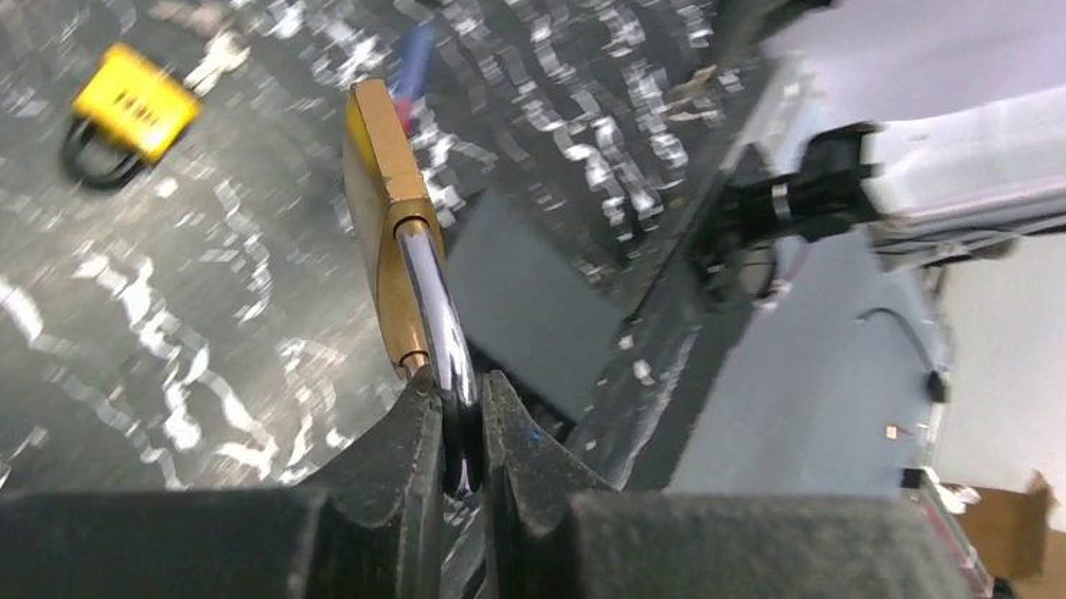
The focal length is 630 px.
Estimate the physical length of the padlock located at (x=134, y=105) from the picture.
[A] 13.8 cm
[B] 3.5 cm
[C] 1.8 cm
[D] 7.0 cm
[D]
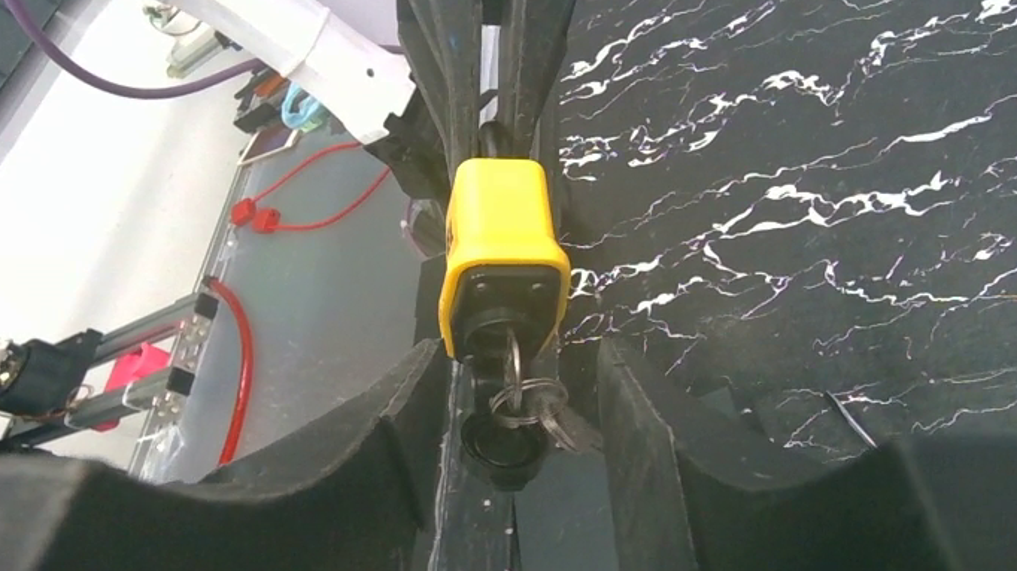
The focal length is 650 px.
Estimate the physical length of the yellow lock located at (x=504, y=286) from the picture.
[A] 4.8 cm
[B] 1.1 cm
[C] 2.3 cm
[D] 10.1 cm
[A]
